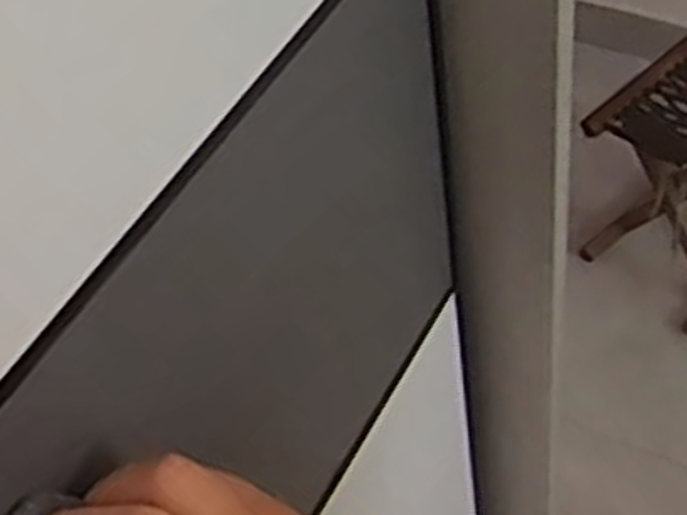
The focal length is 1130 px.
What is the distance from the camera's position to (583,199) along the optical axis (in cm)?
177.4

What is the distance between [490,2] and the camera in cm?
50.9

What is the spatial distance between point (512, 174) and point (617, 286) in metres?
1.108

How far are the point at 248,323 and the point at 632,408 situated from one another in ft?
3.284

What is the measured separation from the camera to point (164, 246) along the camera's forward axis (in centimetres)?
61.6

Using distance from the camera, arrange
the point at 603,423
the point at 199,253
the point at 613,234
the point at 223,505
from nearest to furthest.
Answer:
the point at 223,505
the point at 199,253
the point at 603,423
the point at 613,234

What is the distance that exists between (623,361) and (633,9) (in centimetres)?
65.6

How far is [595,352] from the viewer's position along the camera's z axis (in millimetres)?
1545

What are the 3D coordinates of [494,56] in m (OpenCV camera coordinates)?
(0.072, -0.096, 0.534)

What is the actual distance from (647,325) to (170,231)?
1.122 metres

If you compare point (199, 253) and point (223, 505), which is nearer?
point (223, 505)

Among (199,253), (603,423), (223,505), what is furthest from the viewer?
(603,423)

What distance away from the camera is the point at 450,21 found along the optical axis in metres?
0.532

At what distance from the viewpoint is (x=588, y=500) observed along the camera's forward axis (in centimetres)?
129.3

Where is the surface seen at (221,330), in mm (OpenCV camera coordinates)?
(-67, 40, 625)

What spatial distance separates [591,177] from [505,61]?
125.5 centimetres

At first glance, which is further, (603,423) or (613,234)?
(613,234)

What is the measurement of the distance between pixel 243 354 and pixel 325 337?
47 mm

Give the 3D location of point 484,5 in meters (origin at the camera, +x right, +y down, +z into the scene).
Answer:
(0.064, -0.115, 0.512)

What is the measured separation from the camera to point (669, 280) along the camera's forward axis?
172.1 centimetres

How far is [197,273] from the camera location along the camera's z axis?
0.617m

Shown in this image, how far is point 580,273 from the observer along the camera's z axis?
1675mm

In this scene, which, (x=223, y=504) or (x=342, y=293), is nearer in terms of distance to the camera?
(x=223, y=504)
